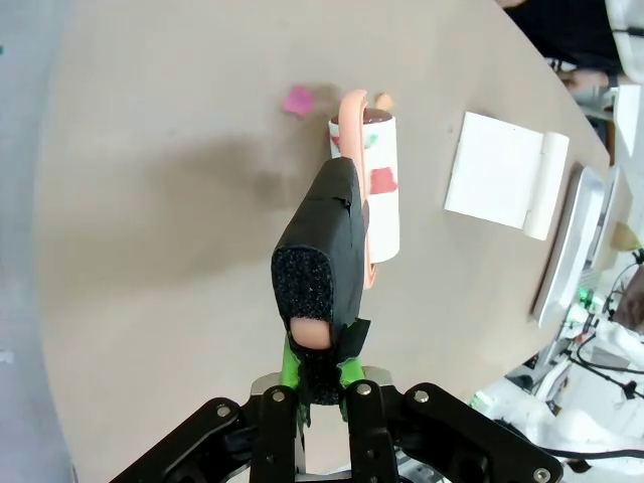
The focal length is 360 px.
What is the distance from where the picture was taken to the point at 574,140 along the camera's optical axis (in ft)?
1.82

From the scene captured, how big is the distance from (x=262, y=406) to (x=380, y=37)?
0.26 m

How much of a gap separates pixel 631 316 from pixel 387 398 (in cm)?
92.5

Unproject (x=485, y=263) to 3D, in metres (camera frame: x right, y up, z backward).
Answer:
(0.210, -0.005, -0.459)

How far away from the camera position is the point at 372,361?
14.91 inches

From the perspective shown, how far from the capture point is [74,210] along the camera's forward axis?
163 mm

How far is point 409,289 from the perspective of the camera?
369 mm

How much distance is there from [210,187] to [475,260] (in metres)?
0.35

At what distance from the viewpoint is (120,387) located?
21.4 cm

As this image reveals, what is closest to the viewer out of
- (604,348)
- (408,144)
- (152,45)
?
(152,45)

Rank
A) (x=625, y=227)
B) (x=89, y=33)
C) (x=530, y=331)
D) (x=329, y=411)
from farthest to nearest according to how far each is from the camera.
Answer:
1. (x=625, y=227)
2. (x=530, y=331)
3. (x=329, y=411)
4. (x=89, y=33)

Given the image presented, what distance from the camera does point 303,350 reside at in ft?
0.41

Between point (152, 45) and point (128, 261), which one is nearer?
point (152, 45)

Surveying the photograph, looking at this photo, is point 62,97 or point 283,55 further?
point 283,55

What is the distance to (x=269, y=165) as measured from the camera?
0.23m

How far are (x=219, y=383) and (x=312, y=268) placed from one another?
0.20 metres

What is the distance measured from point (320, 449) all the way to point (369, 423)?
13.71 inches

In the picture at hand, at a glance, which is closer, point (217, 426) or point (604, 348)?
point (217, 426)

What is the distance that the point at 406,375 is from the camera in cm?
43.7

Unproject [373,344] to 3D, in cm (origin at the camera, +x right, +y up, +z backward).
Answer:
(4.6, -8.9, -36.8)

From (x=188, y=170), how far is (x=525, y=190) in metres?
0.31

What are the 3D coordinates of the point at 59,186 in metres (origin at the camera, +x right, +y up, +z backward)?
(-0.143, 0.039, -0.153)

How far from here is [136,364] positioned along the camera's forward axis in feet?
0.71
